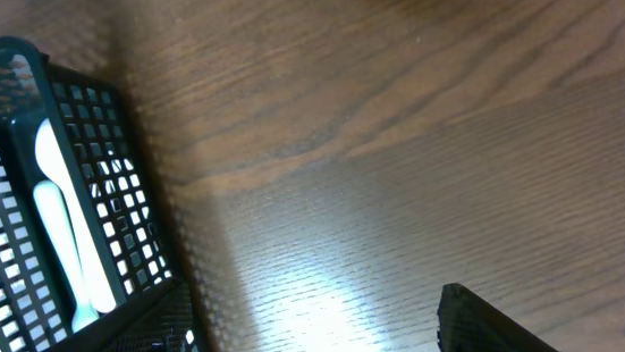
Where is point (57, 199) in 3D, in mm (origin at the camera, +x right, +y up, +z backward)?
(-201, -18, -287)

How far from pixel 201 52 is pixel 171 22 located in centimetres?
3.1

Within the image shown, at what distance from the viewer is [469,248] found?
10.27 inches

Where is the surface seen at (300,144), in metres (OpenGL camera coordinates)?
(-0.009, 0.022, -0.266)

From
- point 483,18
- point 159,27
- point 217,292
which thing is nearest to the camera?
point 483,18

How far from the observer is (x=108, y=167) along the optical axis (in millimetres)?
233

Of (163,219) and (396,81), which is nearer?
(396,81)

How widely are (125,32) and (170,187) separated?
120 millimetres

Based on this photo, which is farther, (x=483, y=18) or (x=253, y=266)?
(x=253, y=266)

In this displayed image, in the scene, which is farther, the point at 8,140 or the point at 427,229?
the point at 8,140

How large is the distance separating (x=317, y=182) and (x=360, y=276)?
0.254ft

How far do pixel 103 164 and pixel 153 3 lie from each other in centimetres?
12.4

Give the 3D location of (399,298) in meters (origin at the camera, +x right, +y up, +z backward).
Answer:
(0.065, -0.090, -0.272)

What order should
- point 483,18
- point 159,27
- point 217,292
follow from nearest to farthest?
point 483,18
point 159,27
point 217,292

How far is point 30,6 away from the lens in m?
0.278

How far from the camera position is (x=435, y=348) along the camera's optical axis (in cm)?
27.4

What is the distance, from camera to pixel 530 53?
0.781 ft

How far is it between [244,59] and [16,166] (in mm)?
202

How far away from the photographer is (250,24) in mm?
259

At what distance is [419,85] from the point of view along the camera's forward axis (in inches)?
9.84

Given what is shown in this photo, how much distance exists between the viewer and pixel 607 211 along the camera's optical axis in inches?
9.66

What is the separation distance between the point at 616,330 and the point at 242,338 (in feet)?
0.893

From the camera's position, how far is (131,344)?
0.070 meters
